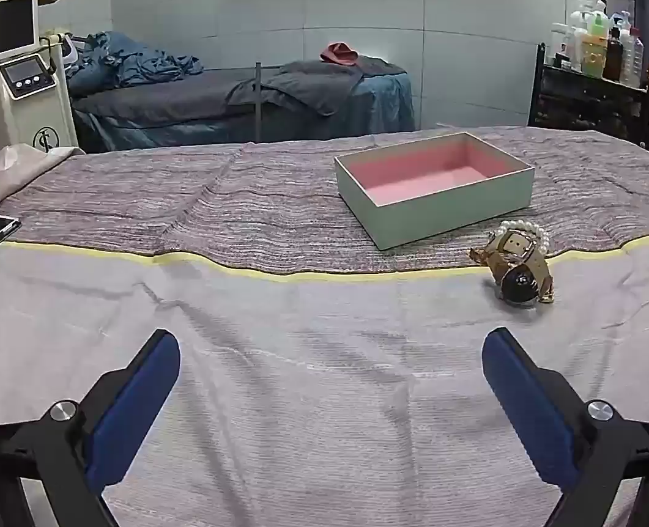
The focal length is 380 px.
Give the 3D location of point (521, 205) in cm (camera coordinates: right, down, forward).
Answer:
(22.6, -6.2, 38.5)

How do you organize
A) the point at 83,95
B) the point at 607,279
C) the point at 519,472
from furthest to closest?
1. the point at 83,95
2. the point at 607,279
3. the point at 519,472

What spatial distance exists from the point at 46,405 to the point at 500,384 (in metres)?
0.278

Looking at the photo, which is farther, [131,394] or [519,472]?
[519,472]

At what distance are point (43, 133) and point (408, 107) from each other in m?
1.411

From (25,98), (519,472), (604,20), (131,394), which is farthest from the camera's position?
(25,98)

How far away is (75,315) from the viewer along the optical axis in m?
0.279

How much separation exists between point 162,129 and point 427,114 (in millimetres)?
1107

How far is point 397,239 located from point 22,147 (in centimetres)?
90.2

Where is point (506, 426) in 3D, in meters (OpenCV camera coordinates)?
(0.105, 0.099, 0.188)

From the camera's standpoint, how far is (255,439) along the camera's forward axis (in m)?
0.200

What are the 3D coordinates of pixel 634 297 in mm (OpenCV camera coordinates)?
(261, 37, 238)

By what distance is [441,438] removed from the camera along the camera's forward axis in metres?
0.192

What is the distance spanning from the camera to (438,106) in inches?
57.47

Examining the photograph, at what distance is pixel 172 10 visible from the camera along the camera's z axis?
5.871 feet

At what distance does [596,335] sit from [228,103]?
112.9cm

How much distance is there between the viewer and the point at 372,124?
1065mm

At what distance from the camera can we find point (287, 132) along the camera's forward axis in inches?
40.82

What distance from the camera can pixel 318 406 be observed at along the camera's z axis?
0.218 metres

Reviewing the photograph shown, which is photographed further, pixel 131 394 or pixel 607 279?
pixel 607 279

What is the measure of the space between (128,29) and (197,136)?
5.726ft

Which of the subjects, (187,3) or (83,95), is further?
(187,3)

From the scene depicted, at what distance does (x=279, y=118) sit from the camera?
1.014 m
